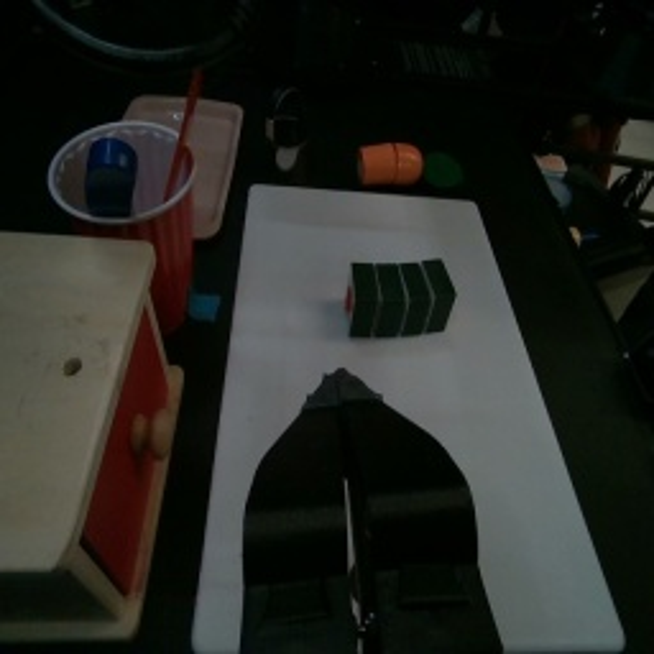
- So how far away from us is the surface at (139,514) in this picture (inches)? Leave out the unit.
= 10.4
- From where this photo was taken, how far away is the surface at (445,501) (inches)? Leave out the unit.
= 3.0
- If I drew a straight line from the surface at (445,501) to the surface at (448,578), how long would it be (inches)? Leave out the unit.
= 0.4
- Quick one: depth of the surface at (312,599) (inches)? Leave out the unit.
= 2.8
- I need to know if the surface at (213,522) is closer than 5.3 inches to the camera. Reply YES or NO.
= NO.
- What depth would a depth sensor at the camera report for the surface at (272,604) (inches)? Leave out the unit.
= 2.7
